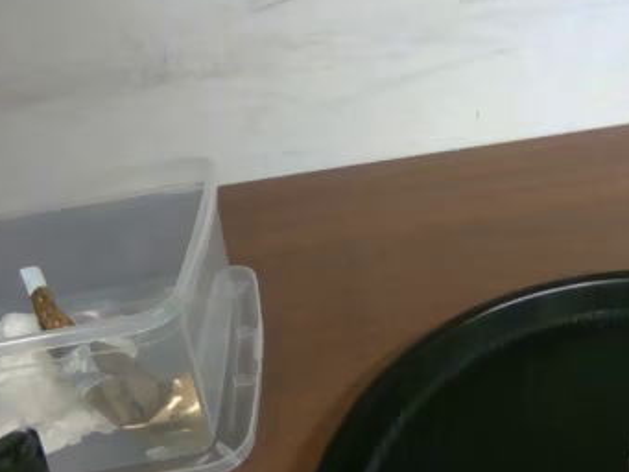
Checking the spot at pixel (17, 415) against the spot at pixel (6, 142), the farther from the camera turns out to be the spot at pixel (6, 142).
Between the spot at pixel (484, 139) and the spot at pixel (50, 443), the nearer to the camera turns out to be the spot at pixel (50, 443).
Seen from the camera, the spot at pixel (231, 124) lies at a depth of 613 mm.
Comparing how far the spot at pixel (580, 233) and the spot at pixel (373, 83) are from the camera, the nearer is the spot at pixel (580, 233).
